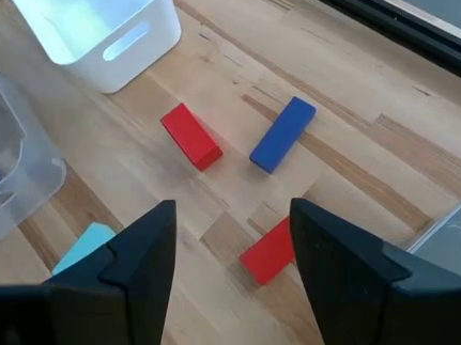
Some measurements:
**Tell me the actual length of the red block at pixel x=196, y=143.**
2.6 inches

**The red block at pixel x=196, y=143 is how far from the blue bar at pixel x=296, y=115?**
3.9 inches

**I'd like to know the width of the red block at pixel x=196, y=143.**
1.1 inches

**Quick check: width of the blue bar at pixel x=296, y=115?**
1.0 inches

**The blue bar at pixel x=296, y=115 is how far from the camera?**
13.0 inches

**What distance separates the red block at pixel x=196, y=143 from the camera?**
13.0 inches

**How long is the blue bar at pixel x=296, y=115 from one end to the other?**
3.0 inches

